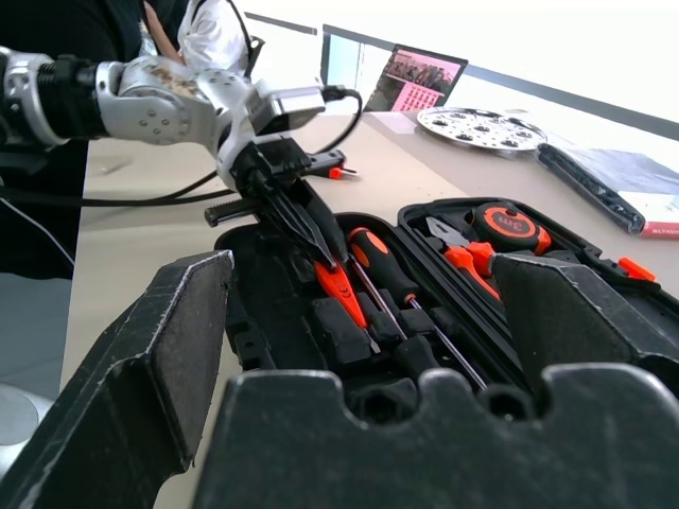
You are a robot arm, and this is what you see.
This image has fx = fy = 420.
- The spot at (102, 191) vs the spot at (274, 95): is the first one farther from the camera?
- Yes.
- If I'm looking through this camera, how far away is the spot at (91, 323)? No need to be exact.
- 11 in.
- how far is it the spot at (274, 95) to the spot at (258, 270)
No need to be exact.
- 5 in.
